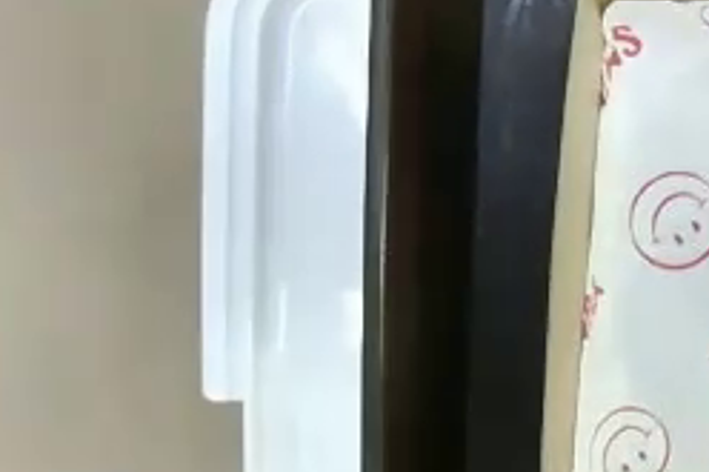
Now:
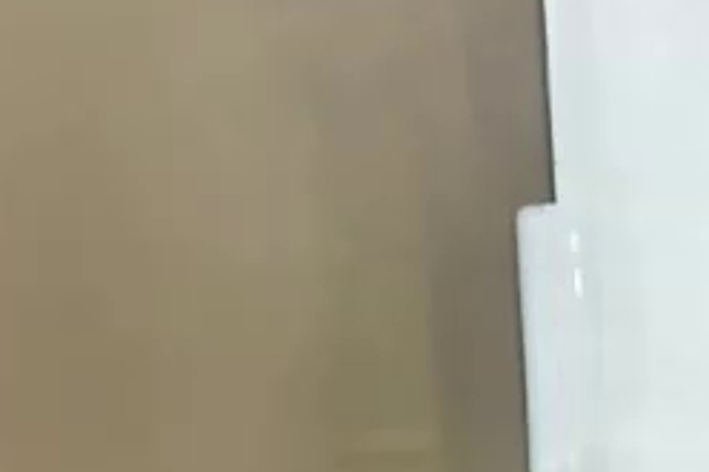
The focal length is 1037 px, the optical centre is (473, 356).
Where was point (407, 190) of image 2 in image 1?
out of view
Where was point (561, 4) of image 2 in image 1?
[270, 438]
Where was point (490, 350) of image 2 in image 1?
out of view
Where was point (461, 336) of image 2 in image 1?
out of view
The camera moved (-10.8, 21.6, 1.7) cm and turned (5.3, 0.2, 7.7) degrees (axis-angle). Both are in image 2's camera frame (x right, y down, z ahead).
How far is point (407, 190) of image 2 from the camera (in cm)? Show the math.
In image 1: out of view, so can't triangulate
Depth by eye ≈ 40.1 cm
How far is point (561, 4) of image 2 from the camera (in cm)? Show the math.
In image 1: (270, 438)
Lens distortion: too large to triangulate
Depth by eye ≈ 38.3 cm
